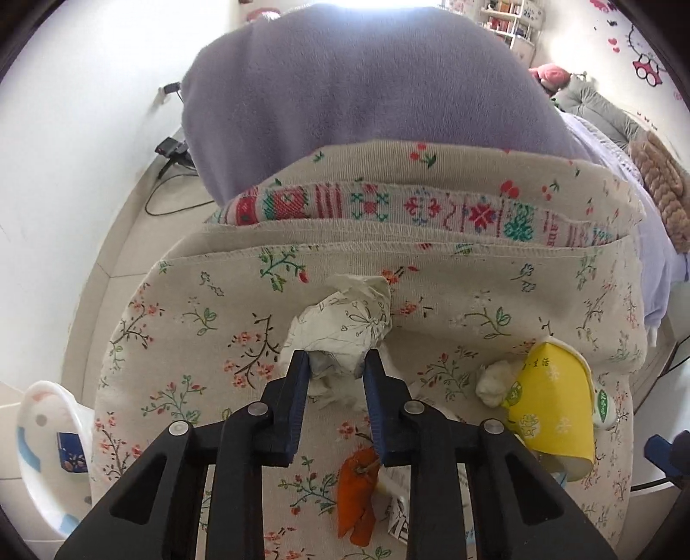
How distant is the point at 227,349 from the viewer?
17.3 centimetres

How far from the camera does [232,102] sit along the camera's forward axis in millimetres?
108

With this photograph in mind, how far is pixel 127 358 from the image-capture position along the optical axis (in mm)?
159

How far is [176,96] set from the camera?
782 mm

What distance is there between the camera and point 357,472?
130mm

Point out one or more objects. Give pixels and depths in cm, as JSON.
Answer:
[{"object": "floral cloth", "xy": [453, 276], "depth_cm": 12.6}, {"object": "crumpled paper wad", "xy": [341, 332], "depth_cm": 11.9}]

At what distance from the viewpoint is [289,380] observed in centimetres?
9.8

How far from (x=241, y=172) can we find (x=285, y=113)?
46 millimetres

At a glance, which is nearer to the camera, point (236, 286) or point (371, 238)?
point (371, 238)

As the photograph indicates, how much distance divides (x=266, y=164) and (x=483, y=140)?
0.115 m

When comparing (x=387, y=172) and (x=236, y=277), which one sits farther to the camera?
(x=236, y=277)

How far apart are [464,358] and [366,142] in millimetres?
158

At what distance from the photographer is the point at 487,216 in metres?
0.111

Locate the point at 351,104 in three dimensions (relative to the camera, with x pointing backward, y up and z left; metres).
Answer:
(-0.104, 0.089, -0.007)

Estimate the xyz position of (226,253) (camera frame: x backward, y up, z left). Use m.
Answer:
(-0.149, 0.023, 0.067)

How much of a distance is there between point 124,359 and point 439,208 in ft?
0.799

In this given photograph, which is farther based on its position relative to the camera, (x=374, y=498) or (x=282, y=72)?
(x=374, y=498)

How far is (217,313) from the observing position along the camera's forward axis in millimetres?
180
